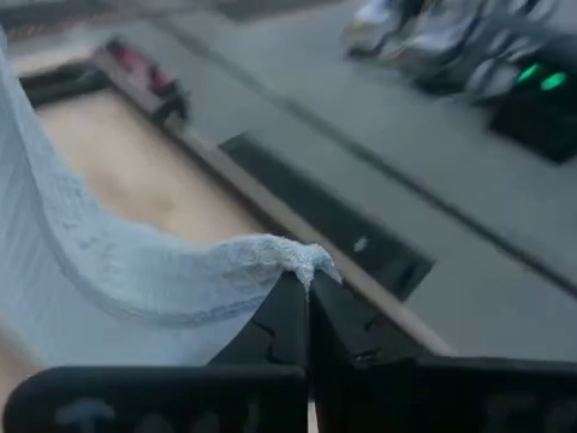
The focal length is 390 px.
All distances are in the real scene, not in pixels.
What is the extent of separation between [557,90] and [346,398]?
2.753 metres

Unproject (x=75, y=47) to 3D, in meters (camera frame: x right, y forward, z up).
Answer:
(-0.395, 0.689, 0.313)

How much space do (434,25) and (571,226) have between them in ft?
5.979

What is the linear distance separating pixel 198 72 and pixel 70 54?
2084 millimetres

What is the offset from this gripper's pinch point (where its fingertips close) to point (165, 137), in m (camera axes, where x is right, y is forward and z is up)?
(-0.182, 0.445, 0.134)

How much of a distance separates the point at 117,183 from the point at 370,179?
1699 mm

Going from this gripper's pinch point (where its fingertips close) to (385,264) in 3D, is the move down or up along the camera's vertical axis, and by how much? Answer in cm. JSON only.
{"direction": "down", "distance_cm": 7.8}

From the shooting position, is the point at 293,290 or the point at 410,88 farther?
the point at 410,88

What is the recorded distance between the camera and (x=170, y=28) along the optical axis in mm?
3071

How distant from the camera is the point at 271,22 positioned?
11.120 feet

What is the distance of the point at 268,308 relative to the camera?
8.0cm

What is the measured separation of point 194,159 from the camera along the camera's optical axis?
1.719ft

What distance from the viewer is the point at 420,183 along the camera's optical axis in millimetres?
2093

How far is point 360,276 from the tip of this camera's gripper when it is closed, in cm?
33.4

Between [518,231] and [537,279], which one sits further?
[518,231]

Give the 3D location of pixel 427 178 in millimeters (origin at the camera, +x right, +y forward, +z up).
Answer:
(732, 2128, 201)

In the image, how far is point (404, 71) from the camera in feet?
9.930

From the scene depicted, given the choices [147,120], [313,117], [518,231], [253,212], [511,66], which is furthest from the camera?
[511,66]

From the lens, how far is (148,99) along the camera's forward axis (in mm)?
585

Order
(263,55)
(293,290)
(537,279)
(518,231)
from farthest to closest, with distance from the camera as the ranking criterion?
(263,55)
(518,231)
(537,279)
(293,290)

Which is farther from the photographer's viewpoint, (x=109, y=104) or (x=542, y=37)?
(x=542, y=37)

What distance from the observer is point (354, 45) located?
3.157 m

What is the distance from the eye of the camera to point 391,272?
2.630 ft

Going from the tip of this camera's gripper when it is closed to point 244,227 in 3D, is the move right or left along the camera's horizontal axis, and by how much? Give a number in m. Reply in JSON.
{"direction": "left", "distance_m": 0.056}

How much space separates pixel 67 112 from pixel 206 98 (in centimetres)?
193.2

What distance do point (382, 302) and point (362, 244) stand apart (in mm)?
429

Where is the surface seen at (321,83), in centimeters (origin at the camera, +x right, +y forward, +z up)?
(22.4, 273.9, 92.4)
